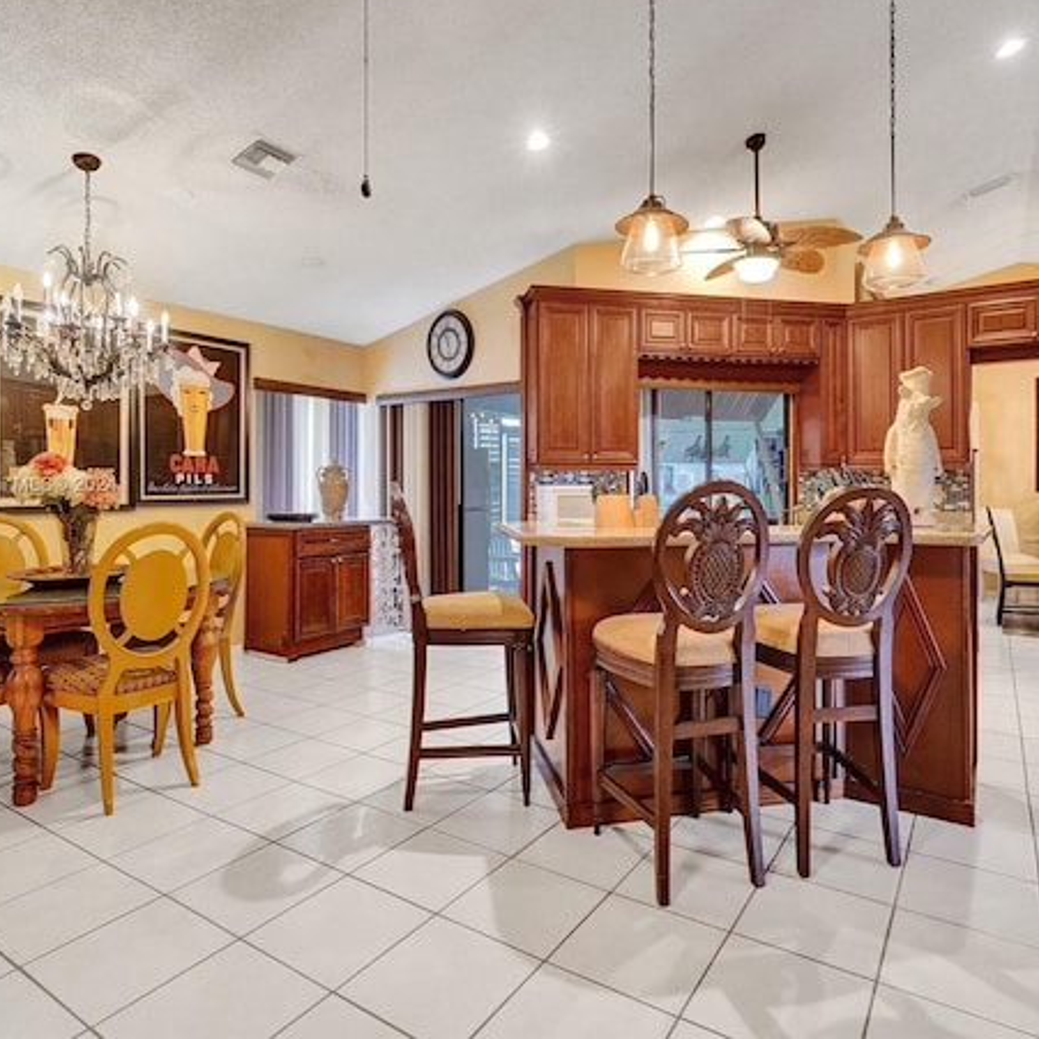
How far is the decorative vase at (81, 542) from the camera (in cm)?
302.9
